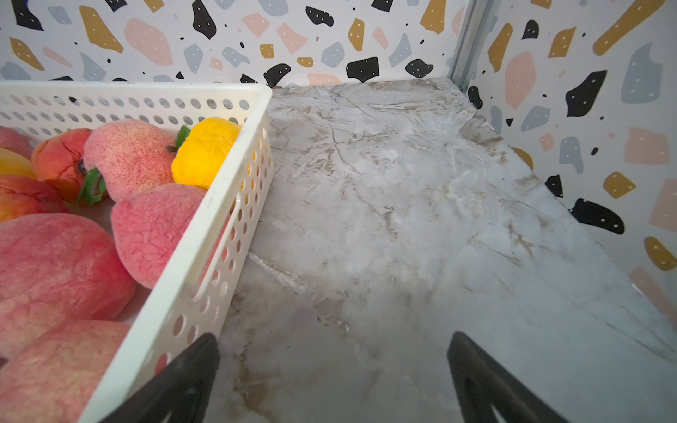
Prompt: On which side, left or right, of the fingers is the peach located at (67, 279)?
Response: Left.

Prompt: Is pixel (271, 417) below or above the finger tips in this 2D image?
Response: Below.

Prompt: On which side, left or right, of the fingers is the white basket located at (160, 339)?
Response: Left.

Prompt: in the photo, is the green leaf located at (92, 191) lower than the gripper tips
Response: No.

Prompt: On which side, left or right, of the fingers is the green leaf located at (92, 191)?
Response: Left.

